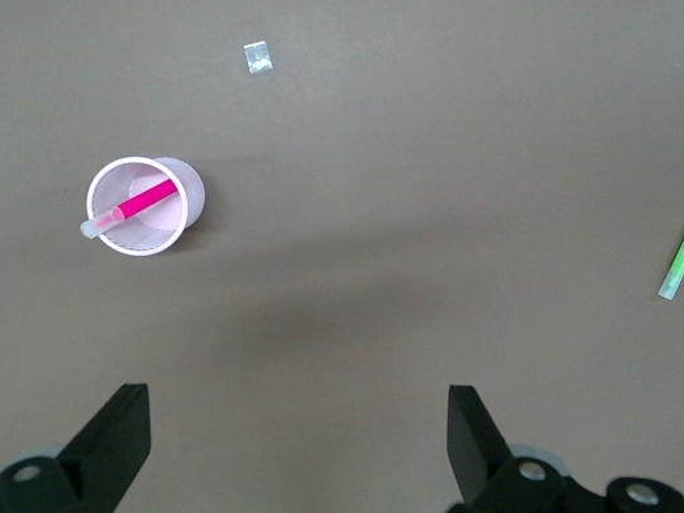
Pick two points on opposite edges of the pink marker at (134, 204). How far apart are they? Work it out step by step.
True span ≈ 9.7 cm
Edges: (83, 233), (174, 183)
Apparent span = sqrt((174 - 83)^2 + (233 - 183)^2) = 104 px
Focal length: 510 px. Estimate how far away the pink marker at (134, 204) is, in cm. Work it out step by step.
Distance = focal length * true span / apparent span = 510 * 9.7 / 104 = 47.6 cm
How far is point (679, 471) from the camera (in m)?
0.64
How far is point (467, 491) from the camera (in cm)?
12.6
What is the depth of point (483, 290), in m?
0.59
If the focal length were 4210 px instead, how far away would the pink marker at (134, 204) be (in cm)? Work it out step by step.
Distance = focal length * true span / apparent span = 4210 * 9.7 / 104 = 392.7 cm
